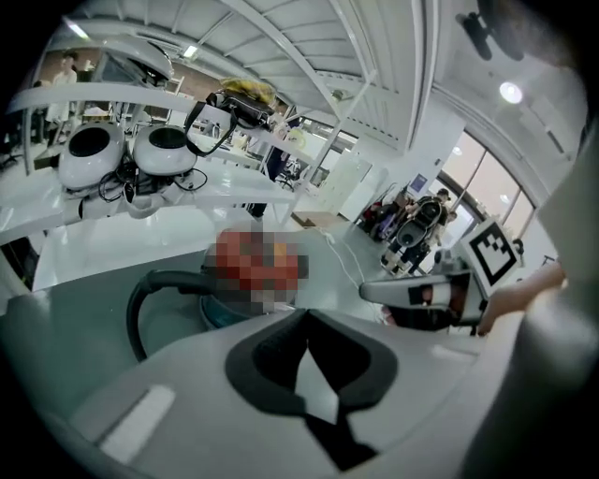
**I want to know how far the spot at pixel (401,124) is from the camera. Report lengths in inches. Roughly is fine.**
Approximately 85 in.

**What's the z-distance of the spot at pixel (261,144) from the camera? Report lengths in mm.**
The spot at pixel (261,144) sits about 1737 mm away.

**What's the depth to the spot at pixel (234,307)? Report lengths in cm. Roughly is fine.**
It's about 33 cm away.

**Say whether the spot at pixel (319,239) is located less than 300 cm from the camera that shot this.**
yes

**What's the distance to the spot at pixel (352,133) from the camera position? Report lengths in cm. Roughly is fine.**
Roughly 385 cm.

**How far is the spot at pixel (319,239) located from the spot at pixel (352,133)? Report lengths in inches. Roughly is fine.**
My estimate is 169 in.

